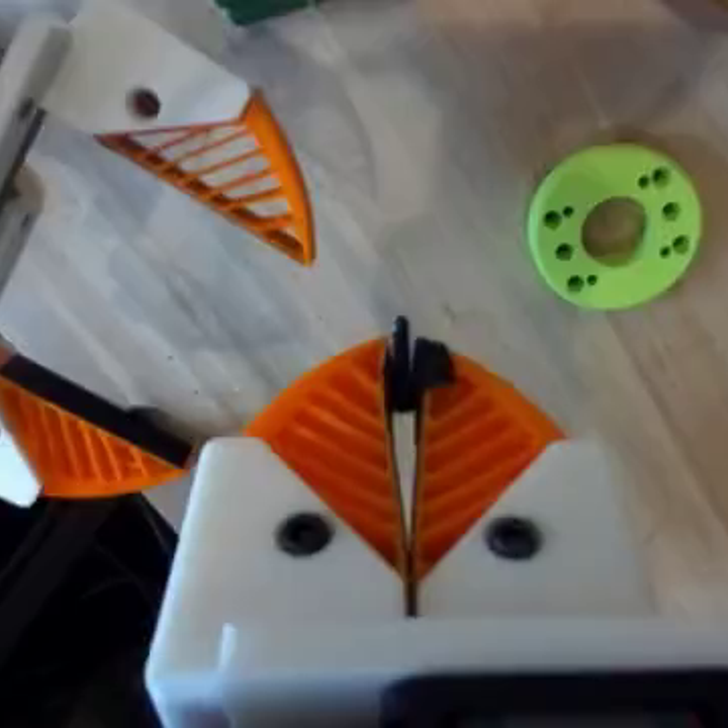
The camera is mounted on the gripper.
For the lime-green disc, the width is 9 centimeters.
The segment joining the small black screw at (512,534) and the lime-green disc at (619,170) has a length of 29 centimeters.
